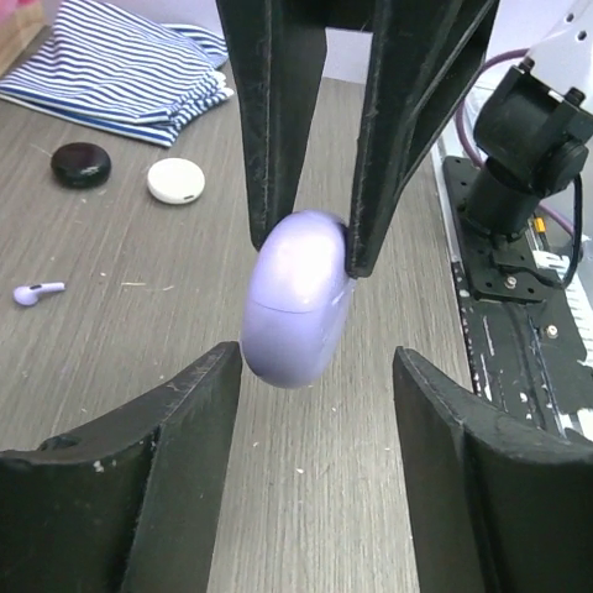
The lilac case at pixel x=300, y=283 sits 44 mm from the gripper's fingertips.
